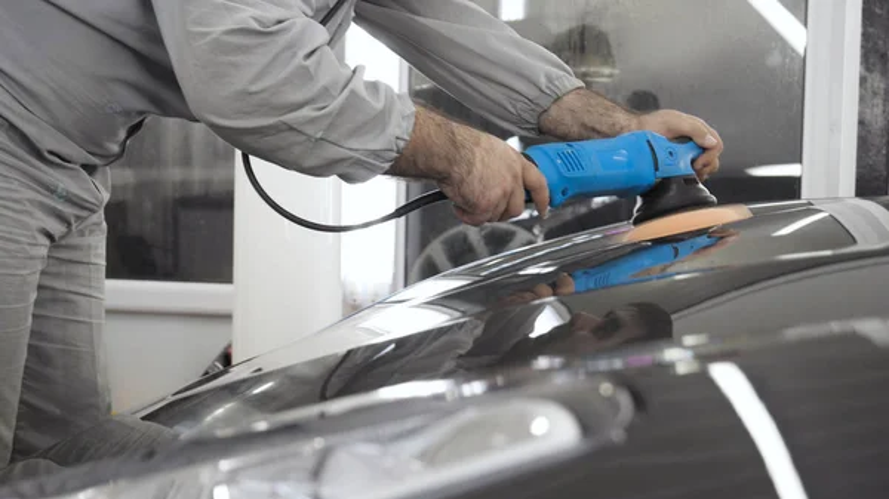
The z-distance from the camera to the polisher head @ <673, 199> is 1.86 metres.
